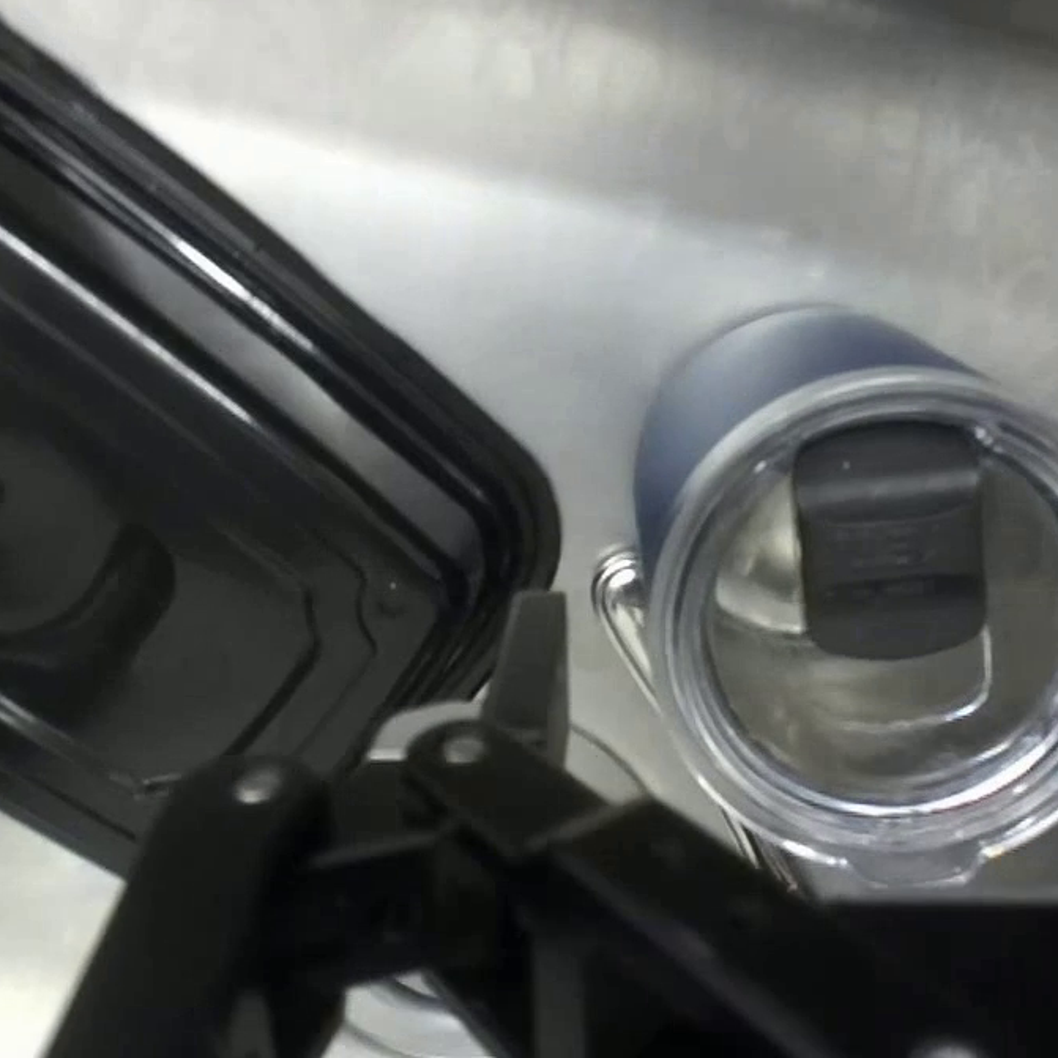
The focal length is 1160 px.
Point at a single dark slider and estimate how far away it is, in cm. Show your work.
Pixel: (893, 536)
Opposite edges: (883, 421), (903, 660)
Apparent size = √((903 - 883)² + (660 - 421)²) = 240 px
Physical size ≈ 4.3 cm
Distance = focal length × physical size / apparent size = 1160 × 4.3 / 240 = 20.8 cm
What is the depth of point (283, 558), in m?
0.244
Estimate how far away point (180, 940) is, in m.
0.088
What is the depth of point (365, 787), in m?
0.117
